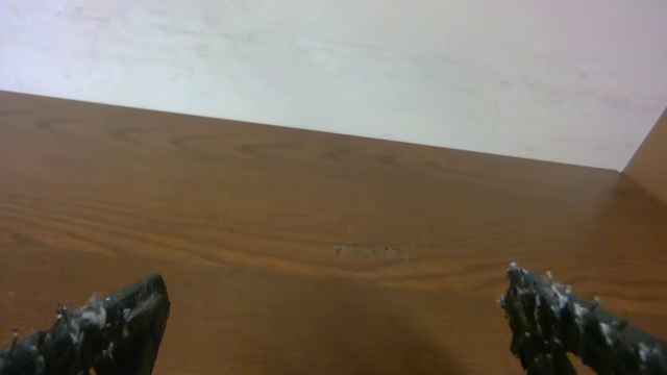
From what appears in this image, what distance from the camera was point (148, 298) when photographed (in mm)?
84

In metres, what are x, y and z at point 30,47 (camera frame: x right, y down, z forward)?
(-0.481, -0.223, 0.538)

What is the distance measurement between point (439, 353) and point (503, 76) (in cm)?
44.2

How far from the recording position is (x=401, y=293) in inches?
12.17

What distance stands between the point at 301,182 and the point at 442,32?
308 mm

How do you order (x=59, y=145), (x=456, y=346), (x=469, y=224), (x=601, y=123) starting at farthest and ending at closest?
(x=601, y=123), (x=59, y=145), (x=469, y=224), (x=456, y=346)

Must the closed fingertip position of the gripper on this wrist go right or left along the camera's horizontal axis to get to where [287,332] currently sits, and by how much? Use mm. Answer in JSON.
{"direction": "left", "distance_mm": 34}

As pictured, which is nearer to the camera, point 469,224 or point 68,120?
point 469,224

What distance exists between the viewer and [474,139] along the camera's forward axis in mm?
579

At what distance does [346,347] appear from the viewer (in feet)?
0.848

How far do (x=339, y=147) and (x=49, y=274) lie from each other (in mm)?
391

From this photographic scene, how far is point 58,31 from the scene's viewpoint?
1.719 ft

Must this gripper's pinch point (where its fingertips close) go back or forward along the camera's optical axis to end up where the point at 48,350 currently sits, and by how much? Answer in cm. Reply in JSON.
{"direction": "back", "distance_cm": 3.8}

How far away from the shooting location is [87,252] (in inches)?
12.03

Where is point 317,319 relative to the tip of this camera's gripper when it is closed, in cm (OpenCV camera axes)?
(-1.0, 7.4, 18.1)

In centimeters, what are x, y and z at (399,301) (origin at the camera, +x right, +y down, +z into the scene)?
(6.2, 10.3, 30.1)

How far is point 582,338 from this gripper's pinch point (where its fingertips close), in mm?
58

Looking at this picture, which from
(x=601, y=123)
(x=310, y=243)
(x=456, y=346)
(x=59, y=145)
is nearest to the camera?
(x=456, y=346)

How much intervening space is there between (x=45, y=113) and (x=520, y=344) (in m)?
0.681

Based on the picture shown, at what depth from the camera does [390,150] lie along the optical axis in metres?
0.558

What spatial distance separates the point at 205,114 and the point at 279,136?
14.2cm

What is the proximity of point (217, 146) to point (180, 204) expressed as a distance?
0.149 m

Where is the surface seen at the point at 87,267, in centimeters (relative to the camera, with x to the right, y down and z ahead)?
(-21.2, 7.1, 29.2)

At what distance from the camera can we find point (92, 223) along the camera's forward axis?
337 millimetres

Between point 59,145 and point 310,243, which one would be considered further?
point 59,145

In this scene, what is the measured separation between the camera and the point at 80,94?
57.3 centimetres

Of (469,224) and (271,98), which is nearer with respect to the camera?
(469,224)
